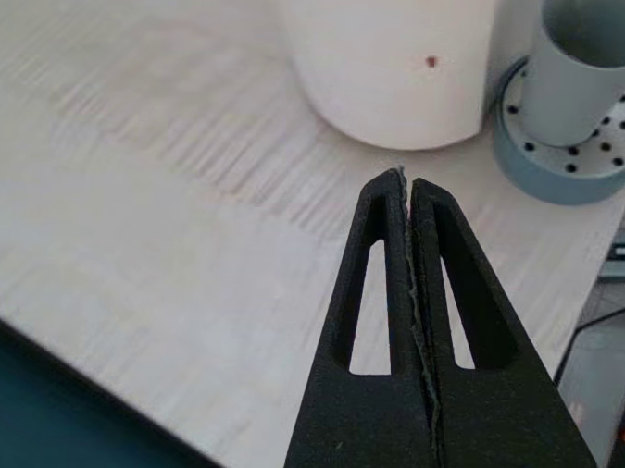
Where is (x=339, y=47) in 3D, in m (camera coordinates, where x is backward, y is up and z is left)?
(-0.394, 0.123, -0.018)

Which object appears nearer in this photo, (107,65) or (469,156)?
(469,156)

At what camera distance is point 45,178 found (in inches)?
22.49

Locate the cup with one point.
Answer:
[592, 58]

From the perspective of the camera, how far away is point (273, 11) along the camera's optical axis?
0.594 metres

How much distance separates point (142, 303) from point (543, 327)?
1.044ft

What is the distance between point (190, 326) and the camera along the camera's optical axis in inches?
19.33

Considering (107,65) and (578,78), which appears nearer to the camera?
(578,78)

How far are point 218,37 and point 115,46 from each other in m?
0.108

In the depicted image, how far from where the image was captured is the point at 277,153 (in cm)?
53.6

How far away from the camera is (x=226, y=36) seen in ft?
1.950

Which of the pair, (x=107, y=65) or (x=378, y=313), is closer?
(x=378, y=313)

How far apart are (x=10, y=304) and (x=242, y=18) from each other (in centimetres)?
34.0

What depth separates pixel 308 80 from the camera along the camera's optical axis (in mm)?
473

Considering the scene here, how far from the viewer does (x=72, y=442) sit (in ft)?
2.516

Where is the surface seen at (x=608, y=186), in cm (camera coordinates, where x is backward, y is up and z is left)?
(-44.0, 3.6, -22.3)

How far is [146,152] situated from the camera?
562 mm

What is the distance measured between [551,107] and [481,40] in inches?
2.70
